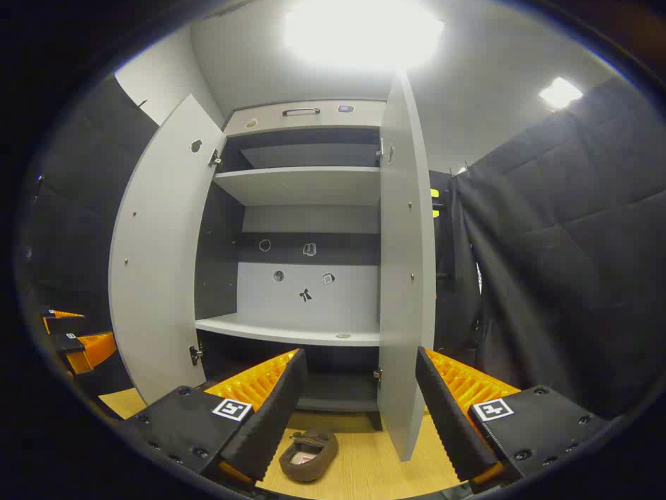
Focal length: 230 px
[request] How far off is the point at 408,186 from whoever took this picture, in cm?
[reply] 27.0 cm
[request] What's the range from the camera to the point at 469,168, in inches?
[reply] 44.5 in
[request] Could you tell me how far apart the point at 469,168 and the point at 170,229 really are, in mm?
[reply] 1492 mm
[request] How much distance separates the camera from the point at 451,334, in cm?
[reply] 99.6 cm
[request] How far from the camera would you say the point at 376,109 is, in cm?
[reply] 55.3 cm
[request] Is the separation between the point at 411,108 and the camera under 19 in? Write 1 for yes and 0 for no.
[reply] 1
